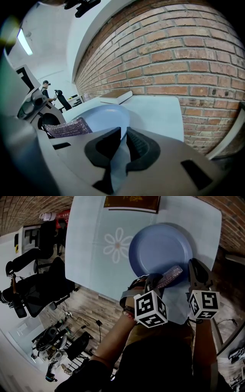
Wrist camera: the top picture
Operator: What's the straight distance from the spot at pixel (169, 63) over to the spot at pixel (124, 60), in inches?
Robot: Around 11.1 in.
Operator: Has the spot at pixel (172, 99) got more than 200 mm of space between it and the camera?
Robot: Yes
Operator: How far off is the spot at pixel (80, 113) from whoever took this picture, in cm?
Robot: It's 33.2 cm away.
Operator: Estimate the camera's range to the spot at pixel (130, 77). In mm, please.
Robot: Somewhere near 387 mm.
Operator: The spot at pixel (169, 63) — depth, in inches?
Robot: Approximately 8.5 in.
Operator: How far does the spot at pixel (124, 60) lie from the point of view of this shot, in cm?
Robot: I'd say 36.5 cm.
